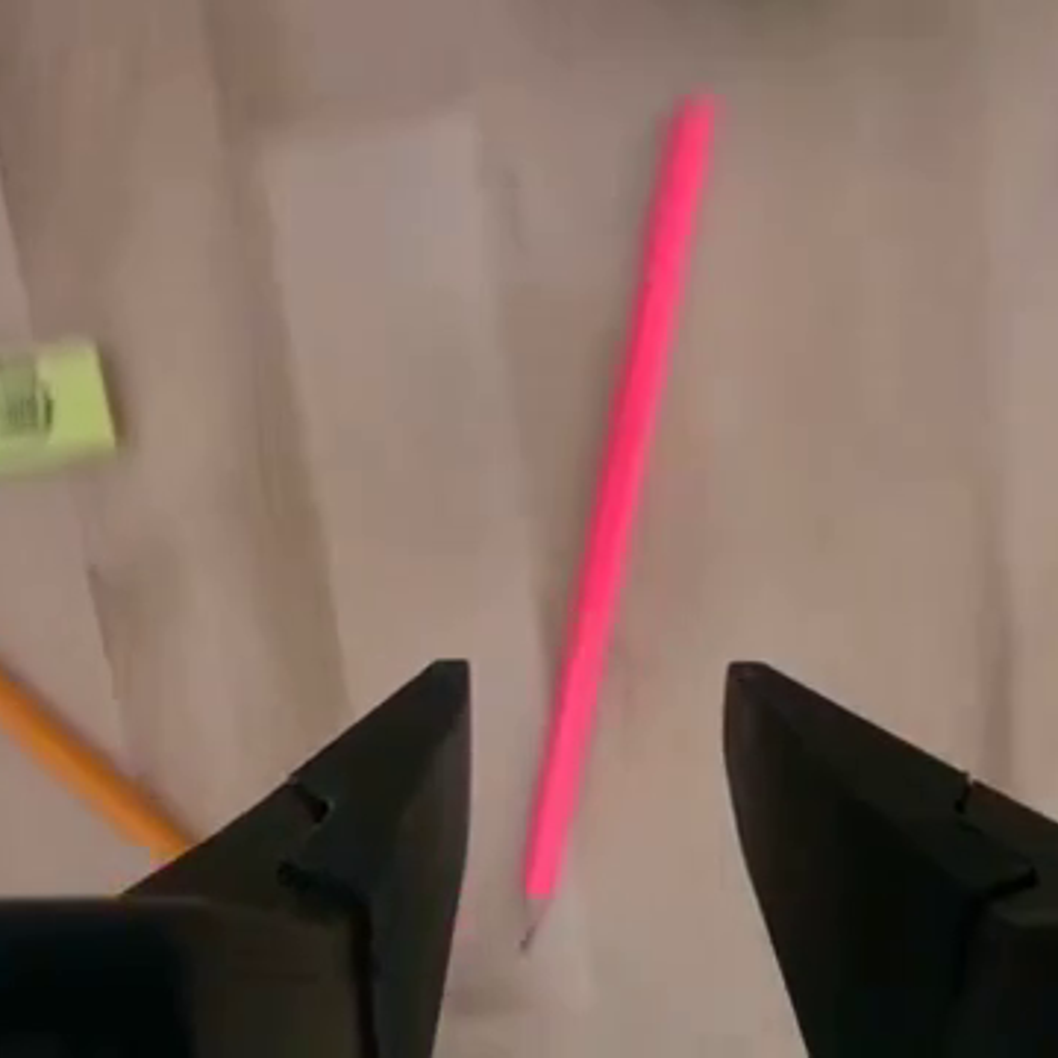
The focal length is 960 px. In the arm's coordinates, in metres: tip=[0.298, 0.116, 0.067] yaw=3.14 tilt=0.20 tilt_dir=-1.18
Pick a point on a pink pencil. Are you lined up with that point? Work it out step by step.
Pink pencil: pixel (612, 504)
Spot straight below the gripper: (603, 557)
Offset right in the image ≈ 0.001 m
Offset up in the image ≈ 0.011 m
Image right, in the arm's axes = (cos(yaw), sin(yaw)) = (cos(3.14), sin(3.14)) = (-1.000, 0.002)
Image up, in the arm's axes = (-sin(yaw), cos(yaw)) = (-0.002, -1.000)
Move = offset right * image right + offset up * image up = 0.001 * (-1.000, 0.002) + 0.011 * (-0.002, -1.000) = (-0.001, -0.011) m
Target = tip + move = (0.298, 0.116) + (-0.001, -0.011) = (0.297, 0.105) m
Distance to move = sqrt((-0.001)^2 + (-0.011)^2) = 0.011 m
Lined up (within 0.02 m)? 0.011 < 0.02, so yes
